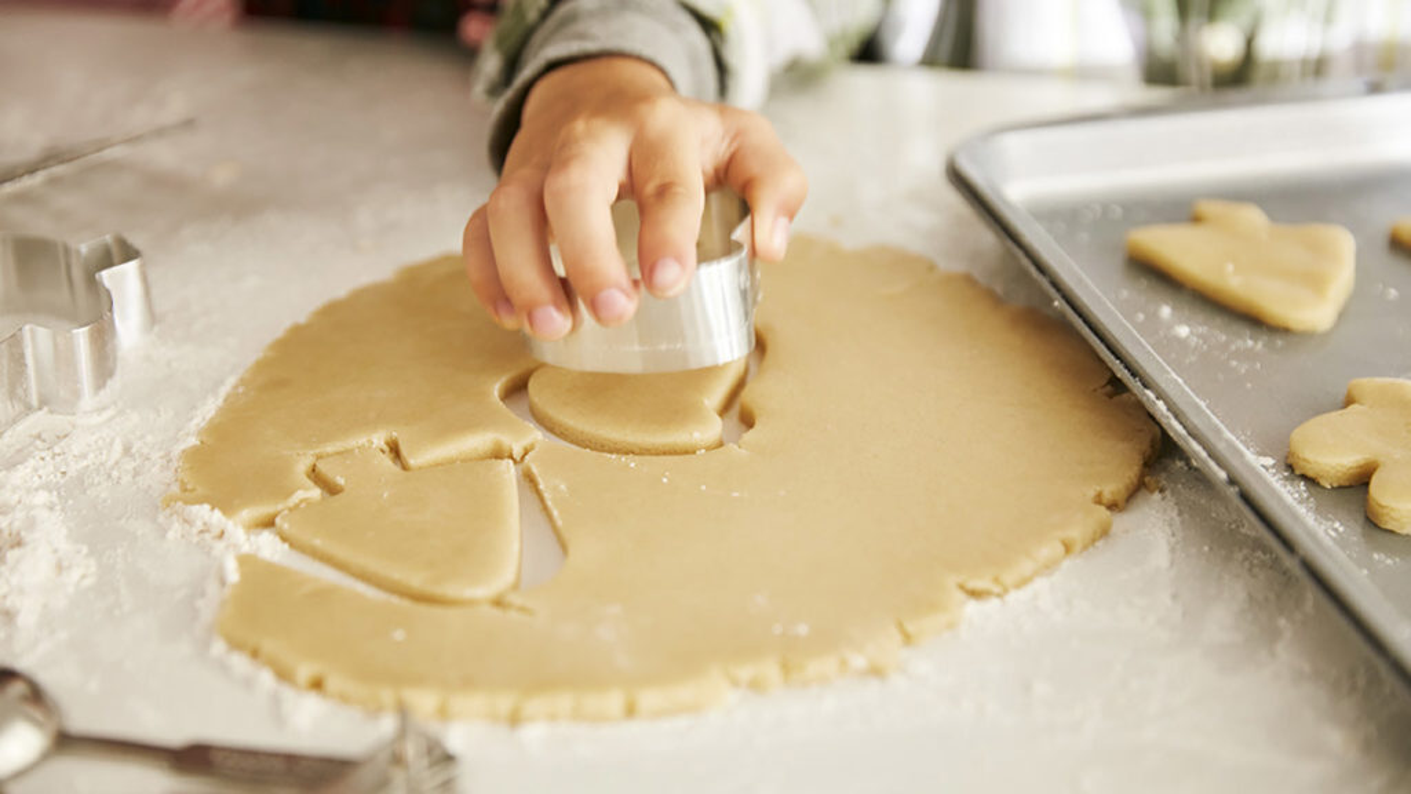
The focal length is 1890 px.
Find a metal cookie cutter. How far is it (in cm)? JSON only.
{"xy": [681, 316], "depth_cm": 54.9}
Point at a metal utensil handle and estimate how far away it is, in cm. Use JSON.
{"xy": [222, 760], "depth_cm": 43.8}
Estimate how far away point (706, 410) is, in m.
0.566
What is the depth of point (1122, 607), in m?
0.495
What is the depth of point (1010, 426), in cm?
55.8
